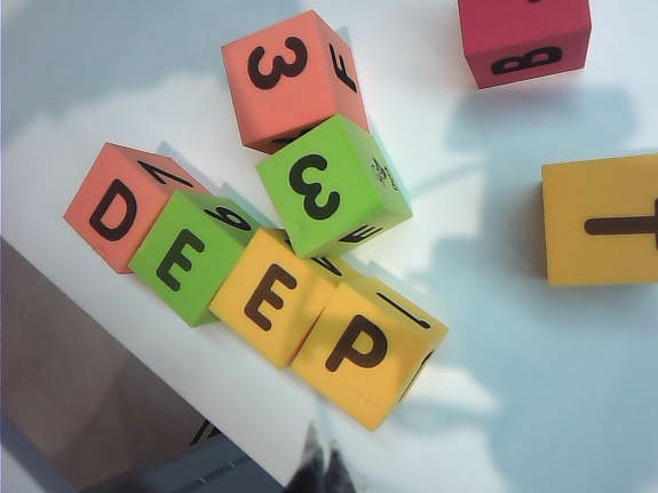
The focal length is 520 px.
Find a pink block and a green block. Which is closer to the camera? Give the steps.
Pink block: at (524, 30), depth ~ 21.3 cm
Green block: at (191, 247), depth ~ 26.7 cm
Depths: 21.3 < 26.7
Closer to the camera: pink block
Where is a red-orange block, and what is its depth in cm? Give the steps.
Pixel: (128, 184)
Opposite edges: (85, 239), (167, 157)
Size in the image = sqrt((167 - 85)**2 + (239 - 157)**2) = 116 px
True size ~ 6.6 cm
Depth = focal length * true size / size in the image = 520 * 6.6 / 116 = 29.6 cm
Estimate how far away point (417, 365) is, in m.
0.234
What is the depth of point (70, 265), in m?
0.355
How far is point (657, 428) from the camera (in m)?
0.246
